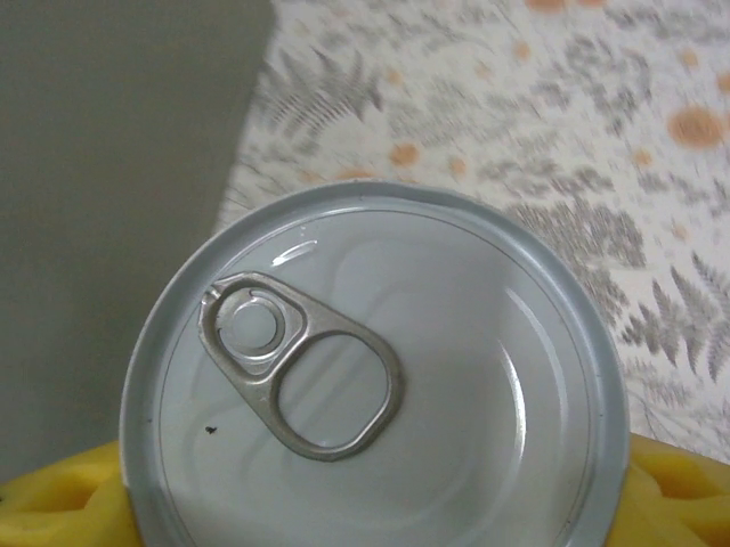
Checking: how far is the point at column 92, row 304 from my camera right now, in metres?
0.245 metres

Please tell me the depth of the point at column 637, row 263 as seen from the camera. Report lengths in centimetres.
32.9 centimetres

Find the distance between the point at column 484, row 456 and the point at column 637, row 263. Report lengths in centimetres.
31.3 centimetres

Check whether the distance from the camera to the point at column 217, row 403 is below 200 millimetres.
yes

